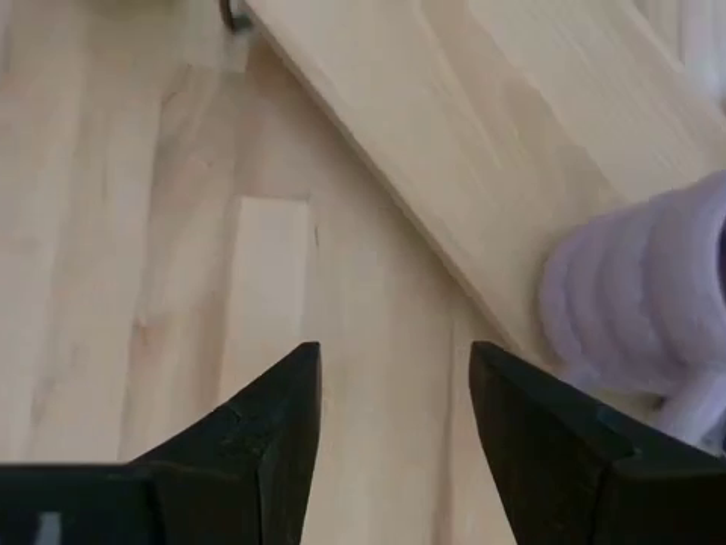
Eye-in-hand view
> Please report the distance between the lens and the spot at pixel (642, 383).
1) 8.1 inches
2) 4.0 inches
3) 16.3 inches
1
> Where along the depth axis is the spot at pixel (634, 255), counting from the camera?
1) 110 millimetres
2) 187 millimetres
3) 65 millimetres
2
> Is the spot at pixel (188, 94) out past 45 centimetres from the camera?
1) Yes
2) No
2
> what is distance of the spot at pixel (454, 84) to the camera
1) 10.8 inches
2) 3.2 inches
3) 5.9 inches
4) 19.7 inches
1
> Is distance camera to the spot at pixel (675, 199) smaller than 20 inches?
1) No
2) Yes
2
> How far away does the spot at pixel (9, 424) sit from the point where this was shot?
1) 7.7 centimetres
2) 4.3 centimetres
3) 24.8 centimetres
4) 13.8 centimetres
3
